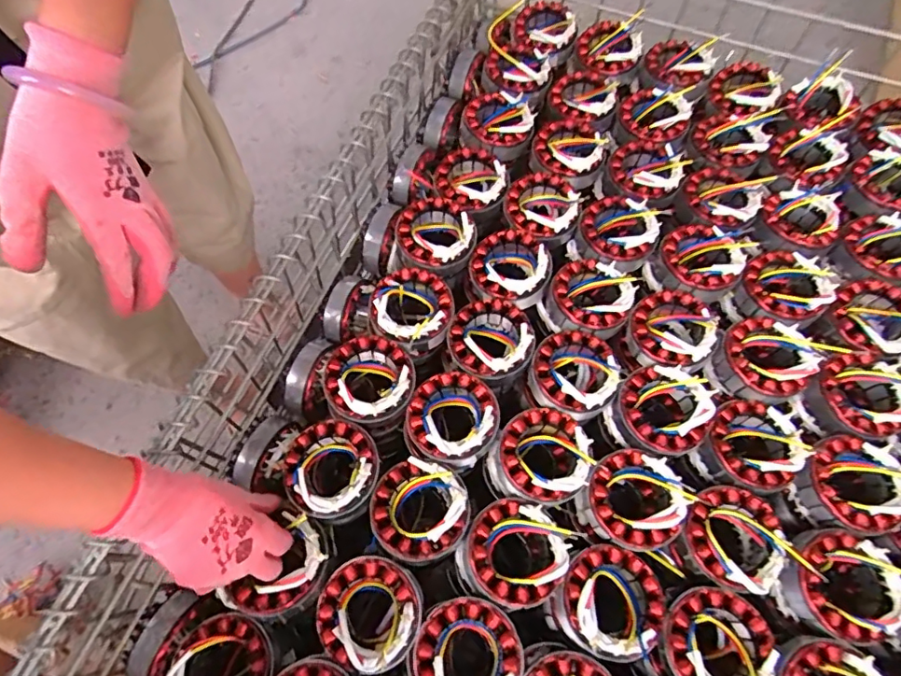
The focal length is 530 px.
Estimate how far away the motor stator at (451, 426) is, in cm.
51.9
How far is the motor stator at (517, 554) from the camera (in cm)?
47.1
